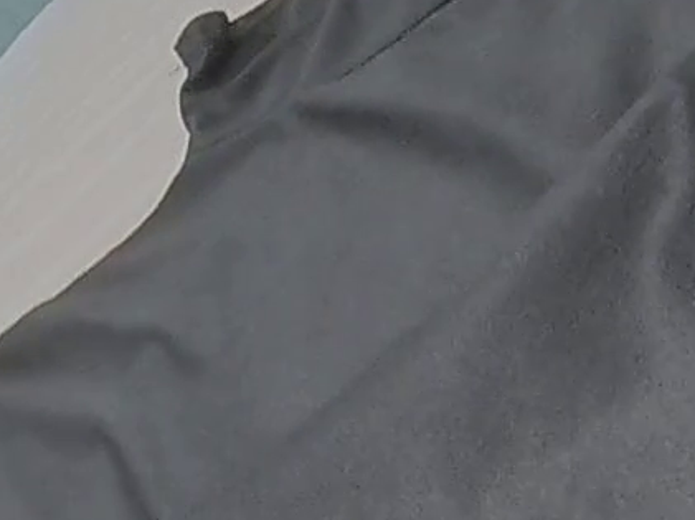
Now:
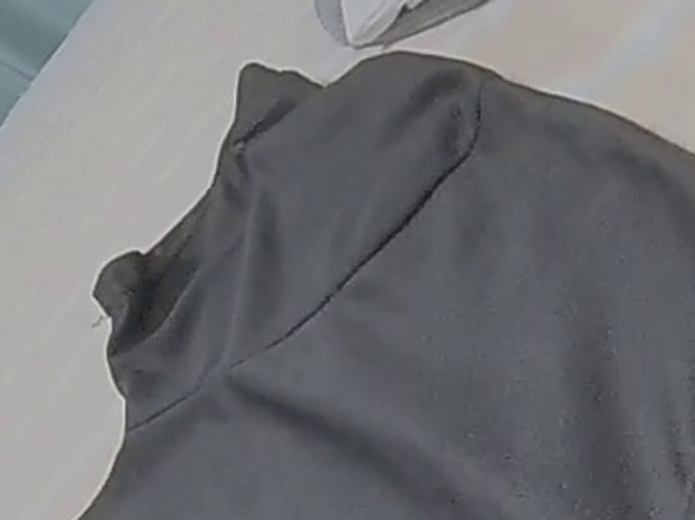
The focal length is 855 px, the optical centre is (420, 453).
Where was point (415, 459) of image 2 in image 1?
[460, 133]
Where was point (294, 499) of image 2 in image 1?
[341, 182]
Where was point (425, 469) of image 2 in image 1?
[468, 138]
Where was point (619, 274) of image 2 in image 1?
out of view
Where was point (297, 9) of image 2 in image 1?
out of view
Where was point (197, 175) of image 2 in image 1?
out of view
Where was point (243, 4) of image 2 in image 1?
out of view
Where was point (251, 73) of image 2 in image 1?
out of view
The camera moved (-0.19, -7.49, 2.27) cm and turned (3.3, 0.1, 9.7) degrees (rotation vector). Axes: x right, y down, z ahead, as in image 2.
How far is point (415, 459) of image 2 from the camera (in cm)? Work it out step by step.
Same point in image 1: (460, 133)
Lens distortion: too large to triangulate
Estimated depth ~ 20.3 cm
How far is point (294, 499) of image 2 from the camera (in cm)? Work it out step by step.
Same point in image 1: (341, 182)
Lens distortion: too large to triangulate
Estimated depth ~ 23.5 cm
